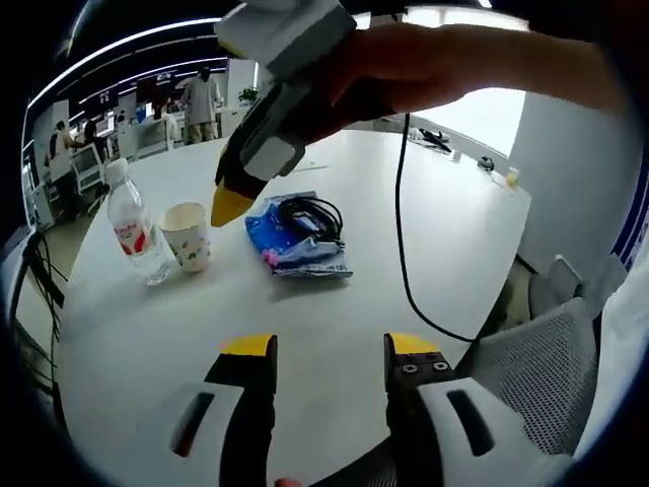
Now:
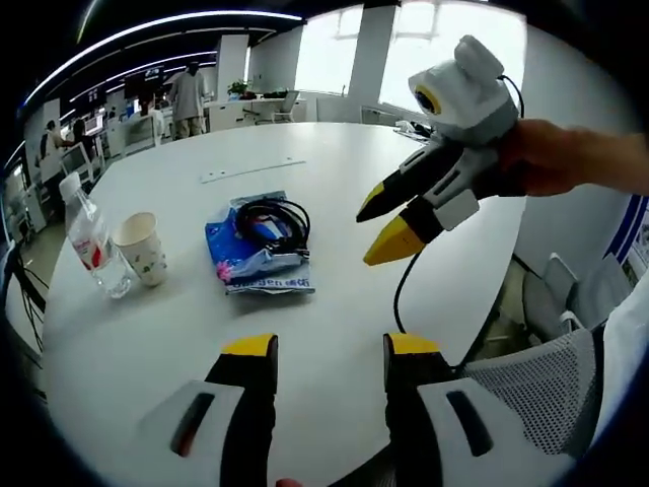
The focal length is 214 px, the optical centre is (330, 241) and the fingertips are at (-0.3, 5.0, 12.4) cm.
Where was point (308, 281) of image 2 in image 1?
[345, 266]
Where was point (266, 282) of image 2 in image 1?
[310, 266]
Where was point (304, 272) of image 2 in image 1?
[340, 260]
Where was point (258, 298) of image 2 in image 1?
[300, 282]
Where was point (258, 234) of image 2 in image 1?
[299, 226]
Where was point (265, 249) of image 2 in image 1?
[310, 237]
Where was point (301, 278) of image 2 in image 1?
[339, 264]
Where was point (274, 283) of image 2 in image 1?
[317, 267]
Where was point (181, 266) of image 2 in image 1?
[220, 255]
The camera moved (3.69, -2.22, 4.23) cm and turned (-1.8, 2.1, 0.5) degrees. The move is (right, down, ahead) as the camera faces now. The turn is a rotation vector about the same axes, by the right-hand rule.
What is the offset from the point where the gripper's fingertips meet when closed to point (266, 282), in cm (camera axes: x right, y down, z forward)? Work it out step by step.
Match in image 1: (310, 266)
Lens distortion: too large to triangulate
Estimated depth ~ 23.5 cm
Right of the camera ~ -7.4 cm
Down from the camera ~ 4.7 cm
From the fingertips = (right, down, depth) - fingertips = (-7.4, 4.7, 23.5) - (-0.3, 5.0, 12.4) = (-7.1, -0.3, 11.1) cm
Between the fingers? no
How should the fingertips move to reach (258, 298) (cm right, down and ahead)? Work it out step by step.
Match in image 1: (300, 282)
Lens distortion: too large to triangulate
Estimated depth ~ 23.5 cm
Right of the camera ~ -8.5 cm
Down from the camera ~ 6.7 cm
From the fingertips = (right, down, depth) - fingertips = (-8.5, 6.7, 23.5) - (-0.3, 5.0, 12.4) = (-8.2, 1.7, 11.1) cm
Between the fingers? no
